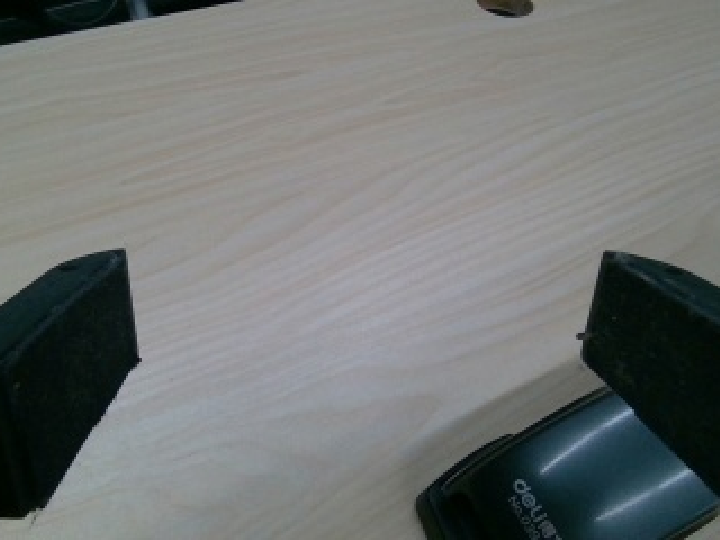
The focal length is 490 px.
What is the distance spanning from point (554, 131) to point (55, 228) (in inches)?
12.27

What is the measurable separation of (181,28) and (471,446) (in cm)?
36.2

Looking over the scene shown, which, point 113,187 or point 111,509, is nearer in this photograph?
point 111,509

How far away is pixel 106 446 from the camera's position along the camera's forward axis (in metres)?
0.19

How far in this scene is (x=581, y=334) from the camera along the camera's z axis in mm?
241

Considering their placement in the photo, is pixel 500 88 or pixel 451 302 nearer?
pixel 451 302

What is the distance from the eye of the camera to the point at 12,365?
59mm

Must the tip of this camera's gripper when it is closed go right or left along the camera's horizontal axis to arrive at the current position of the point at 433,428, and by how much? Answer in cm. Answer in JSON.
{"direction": "right", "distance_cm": 2.9}

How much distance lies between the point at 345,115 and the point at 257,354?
179mm

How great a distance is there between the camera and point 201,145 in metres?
0.30

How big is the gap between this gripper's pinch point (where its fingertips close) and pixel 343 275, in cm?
13.6

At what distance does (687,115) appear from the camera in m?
0.36

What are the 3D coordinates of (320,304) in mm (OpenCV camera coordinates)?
(-20, 17, 238)

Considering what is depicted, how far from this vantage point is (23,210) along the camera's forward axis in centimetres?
25.5

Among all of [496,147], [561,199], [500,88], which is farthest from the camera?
[500,88]

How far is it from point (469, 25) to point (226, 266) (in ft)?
0.98

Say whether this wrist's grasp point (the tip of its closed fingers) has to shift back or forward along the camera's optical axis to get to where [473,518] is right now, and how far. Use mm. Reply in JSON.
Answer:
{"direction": "forward", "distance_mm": 62}

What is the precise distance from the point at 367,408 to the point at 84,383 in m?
0.15

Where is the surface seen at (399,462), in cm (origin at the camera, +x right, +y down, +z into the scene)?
(1.6, 7.8, 19.9)

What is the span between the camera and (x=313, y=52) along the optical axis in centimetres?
36.5

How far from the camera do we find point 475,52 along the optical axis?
0.38m

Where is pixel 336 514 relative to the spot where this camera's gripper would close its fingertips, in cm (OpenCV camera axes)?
(-1.1, 8.6, 7.2)

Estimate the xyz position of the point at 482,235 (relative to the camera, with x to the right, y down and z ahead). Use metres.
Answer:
(0.067, -0.019, 0.274)

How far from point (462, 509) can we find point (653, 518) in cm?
6.0

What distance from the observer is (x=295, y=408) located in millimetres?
207

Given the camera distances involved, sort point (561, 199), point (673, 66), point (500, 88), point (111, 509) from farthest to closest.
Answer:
point (673, 66) → point (500, 88) → point (561, 199) → point (111, 509)

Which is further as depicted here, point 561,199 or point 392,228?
point 561,199
